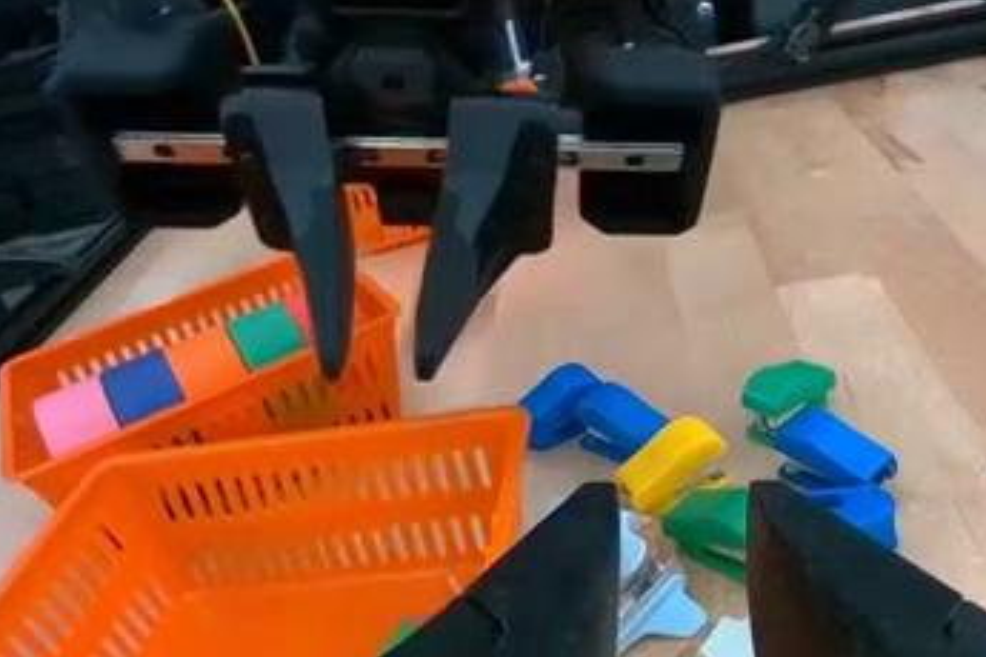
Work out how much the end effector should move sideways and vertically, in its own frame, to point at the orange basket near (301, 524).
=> 0.111 m to the left, 0.107 m down
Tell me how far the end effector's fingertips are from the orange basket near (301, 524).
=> 0.240 m
